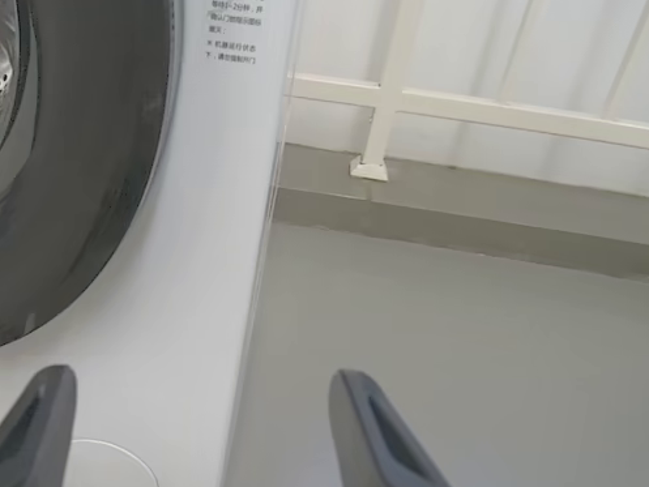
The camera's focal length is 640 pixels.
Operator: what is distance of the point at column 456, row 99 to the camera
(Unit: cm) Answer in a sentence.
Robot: The point at column 456, row 99 sits 115.1 centimetres from the camera.
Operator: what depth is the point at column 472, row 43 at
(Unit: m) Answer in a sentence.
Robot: The point at column 472, row 43 is at a depth of 1.161 metres.
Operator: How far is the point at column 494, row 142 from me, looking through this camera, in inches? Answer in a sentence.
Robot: The range from the camera to the point at column 494, row 142 is 51.6 inches.
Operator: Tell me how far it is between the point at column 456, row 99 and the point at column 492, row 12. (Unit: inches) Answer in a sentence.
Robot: A string stretched from the point at column 456, row 99 to the point at column 492, row 12 would measure 5.8 inches.
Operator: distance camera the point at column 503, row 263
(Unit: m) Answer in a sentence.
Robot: The point at column 503, row 263 has a depth from the camera of 1.175 metres.
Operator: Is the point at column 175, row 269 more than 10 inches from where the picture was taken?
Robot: Yes.
